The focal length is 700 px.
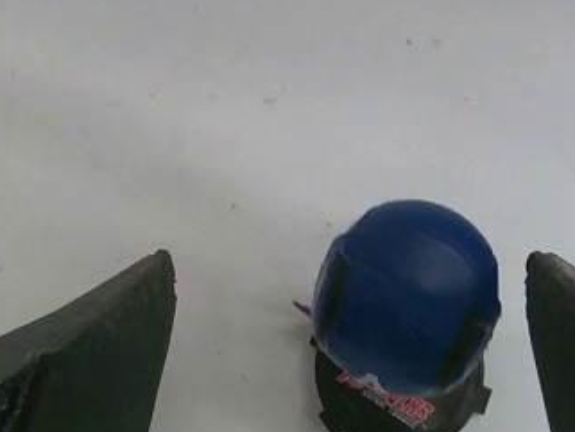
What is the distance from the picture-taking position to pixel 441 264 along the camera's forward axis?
0.460ft

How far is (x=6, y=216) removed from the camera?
252 millimetres

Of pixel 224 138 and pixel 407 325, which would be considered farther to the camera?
pixel 224 138

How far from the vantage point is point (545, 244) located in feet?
0.76

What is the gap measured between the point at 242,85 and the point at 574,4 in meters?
0.13

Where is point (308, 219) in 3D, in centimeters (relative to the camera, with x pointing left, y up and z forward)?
(-0.8, -0.1, 24.1)

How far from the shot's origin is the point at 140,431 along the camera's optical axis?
0.427 ft

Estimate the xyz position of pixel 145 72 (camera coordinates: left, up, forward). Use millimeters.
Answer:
(51, 52, 259)

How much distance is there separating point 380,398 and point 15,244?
134 mm

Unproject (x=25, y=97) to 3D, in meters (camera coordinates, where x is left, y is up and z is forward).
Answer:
(0.094, 0.043, 0.261)

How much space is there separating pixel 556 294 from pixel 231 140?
0.15m

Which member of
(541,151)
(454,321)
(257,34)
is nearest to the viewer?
(454,321)

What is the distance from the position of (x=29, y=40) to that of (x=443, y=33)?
0.15m

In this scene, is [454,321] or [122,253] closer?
[454,321]

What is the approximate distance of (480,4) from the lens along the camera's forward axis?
0.25 m

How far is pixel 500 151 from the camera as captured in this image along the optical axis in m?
0.24

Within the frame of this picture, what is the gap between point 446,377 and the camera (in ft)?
0.47

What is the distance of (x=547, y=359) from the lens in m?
0.13

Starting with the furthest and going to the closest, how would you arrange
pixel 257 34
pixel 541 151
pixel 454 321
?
1. pixel 257 34
2. pixel 541 151
3. pixel 454 321

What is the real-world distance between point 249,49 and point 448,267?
14.5cm

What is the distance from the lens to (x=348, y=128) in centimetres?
24.7

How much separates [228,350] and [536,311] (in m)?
0.12

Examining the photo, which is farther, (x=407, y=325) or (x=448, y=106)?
(x=448, y=106)
